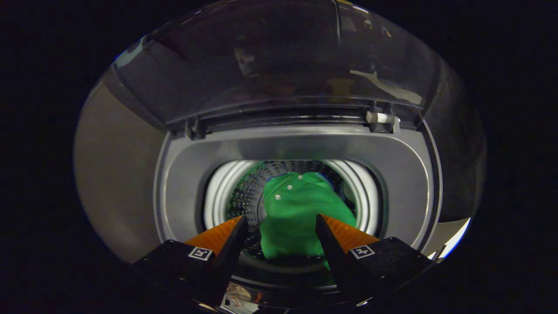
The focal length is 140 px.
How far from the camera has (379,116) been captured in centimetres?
9.7

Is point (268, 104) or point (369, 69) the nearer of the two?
point (369, 69)

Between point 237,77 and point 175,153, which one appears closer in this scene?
point 237,77

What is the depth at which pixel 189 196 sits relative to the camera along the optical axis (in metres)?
0.181

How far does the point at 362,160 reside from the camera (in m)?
0.140

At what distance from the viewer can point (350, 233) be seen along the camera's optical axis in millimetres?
94

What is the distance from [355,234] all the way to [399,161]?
0.090m

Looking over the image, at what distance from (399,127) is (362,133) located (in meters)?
0.047

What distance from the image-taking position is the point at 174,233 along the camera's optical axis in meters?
0.135

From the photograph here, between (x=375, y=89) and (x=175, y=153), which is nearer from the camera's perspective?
(x=375, y=89)

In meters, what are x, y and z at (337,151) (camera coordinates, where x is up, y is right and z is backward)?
(0.013, 0.053, -0.133)

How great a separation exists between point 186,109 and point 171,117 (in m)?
0.035

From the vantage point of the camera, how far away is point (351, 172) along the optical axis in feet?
0.499

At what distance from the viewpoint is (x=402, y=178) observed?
0.360 ft

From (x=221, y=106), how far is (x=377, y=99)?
14.4 cm

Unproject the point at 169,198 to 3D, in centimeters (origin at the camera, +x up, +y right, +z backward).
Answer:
(-5.8, -16.2, -15.1)

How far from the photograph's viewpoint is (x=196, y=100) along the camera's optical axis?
11.1 centimetres
